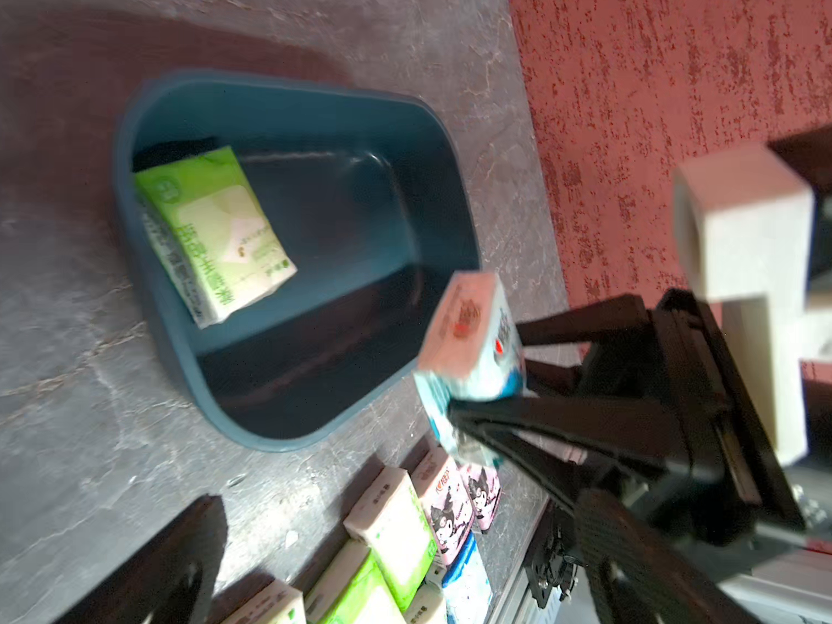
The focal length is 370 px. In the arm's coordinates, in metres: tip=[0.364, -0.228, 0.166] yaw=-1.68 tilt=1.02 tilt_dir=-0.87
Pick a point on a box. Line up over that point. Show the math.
Box: pixel (279, 439)
Where the gripper would land: (185, 443)
Error right in the image ≈ 0.016 m
Error up in the image ≈ 0.007 m
Image right, in the arm's axes = (cos(yaw), sin(yaw)) = (cos(-1.68), sin(-1.68)) = (-0.109, -0.994)
Image up, in the arm's axes = (-sin(yaw), cos(yaw)) = (0.994, -0.109)
Move = error right × image right + error up × image up = 0.016 × (-0.109, -0.994) + 0.007 × (0.994, -0.109) = (0.005, -0.017) m
New position = tip + move = (0.364, -0.228) + (0.005, -0.017) = (0.369, -0.245) m
Length of the move = √(0.005² + (-0.017)²) = 0.018 m
Already lined up (within 0.02 m)? 0.018 < 0.02, so yes
